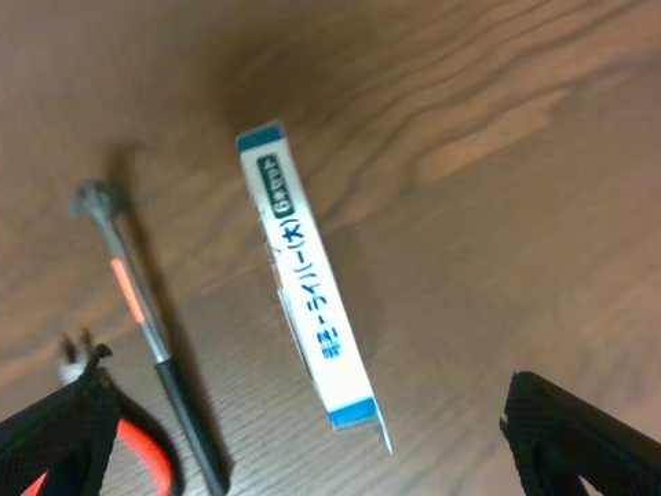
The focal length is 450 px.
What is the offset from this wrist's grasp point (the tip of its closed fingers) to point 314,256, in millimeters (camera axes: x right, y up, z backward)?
(-2, 31, -98)

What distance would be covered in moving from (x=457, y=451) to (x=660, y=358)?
143 mm

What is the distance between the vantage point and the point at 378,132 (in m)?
0.281

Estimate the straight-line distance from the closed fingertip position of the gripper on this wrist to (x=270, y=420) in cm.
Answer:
17.9

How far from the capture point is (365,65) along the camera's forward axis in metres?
0.284

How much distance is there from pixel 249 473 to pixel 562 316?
0.212 meters

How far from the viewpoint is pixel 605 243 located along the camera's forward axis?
0.293 meters

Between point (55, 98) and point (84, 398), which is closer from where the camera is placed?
point (84, 398)

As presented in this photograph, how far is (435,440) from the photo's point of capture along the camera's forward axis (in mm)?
269

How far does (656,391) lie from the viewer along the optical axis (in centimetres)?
28.8

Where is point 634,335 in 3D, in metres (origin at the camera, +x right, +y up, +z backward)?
(0.191, -0.055, -0.289)

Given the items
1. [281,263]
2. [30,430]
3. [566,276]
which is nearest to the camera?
[30,430]

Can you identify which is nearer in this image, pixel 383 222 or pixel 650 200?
pixel 383 222

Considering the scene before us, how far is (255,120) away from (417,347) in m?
0.170

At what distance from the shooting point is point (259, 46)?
27.7 cm

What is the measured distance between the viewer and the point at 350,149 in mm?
278

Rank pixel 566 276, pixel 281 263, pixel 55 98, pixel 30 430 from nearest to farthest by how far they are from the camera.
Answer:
1. pixel 30 430
2. pixel 281 263
3. pixel 55 98
4. pixel 566 276

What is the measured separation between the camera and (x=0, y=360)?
243 millimetres

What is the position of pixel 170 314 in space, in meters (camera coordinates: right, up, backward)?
(-0.094, -0.039, -0.257)

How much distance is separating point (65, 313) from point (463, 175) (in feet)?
0.832

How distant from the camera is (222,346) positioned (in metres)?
0.259

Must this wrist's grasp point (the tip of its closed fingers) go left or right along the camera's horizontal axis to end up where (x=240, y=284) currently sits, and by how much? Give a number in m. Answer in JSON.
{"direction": "left", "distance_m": 0.049}

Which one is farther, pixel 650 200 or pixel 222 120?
pixel 650 200

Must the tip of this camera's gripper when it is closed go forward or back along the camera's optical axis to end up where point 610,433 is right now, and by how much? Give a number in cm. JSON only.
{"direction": "back", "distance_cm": 2.7}

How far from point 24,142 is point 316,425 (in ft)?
0.790

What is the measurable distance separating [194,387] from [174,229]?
0.307ft

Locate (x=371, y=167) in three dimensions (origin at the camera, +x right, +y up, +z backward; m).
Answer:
(0.025, 0.050, -0.279)
